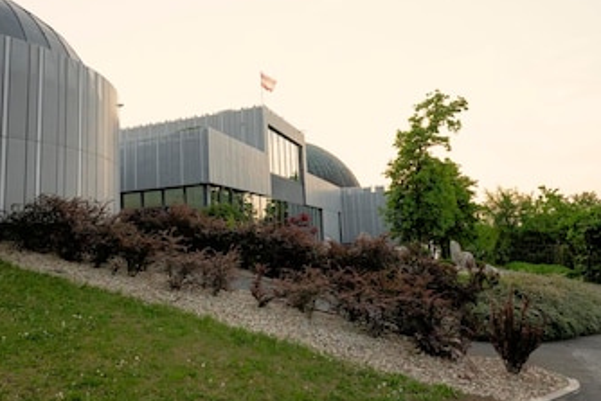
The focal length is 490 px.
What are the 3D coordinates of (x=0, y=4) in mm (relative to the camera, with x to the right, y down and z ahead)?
(-11592, -7588, 17973)

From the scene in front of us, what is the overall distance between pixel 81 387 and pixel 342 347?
16.0 ft

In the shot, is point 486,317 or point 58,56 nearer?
point 486,317

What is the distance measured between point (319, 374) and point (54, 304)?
5005 mm

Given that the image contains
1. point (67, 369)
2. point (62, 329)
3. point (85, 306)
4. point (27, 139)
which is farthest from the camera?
point (27, 139)

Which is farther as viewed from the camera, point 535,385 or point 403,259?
point 403,259

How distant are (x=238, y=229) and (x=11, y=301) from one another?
7.70 metres

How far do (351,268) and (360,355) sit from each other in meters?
3.94

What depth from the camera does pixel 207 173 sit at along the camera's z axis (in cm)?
2705

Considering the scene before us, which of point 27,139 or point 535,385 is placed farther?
point 27,139

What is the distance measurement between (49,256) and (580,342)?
1390cm

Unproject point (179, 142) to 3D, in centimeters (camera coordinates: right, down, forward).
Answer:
(-706, -337, 2784)

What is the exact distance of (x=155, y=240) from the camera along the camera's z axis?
12.8 m

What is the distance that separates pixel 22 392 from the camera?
5417mm

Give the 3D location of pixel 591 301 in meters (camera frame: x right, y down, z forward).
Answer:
(8.25, 2.83, 14.83)

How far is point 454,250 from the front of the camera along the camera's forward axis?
40560 millimetres

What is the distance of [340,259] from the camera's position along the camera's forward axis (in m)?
14.1

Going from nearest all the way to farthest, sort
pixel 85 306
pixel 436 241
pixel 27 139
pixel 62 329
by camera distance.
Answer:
pixel 62 329 → pixel 85 306 → pixel 27 139 → pixel 436 241

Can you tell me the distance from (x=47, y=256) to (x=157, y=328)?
6972 millimetres

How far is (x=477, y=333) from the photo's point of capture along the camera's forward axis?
1152cm

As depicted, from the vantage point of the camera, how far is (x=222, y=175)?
2848 cm

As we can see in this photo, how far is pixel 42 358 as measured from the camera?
6.41 meters

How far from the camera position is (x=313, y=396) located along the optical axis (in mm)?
6653
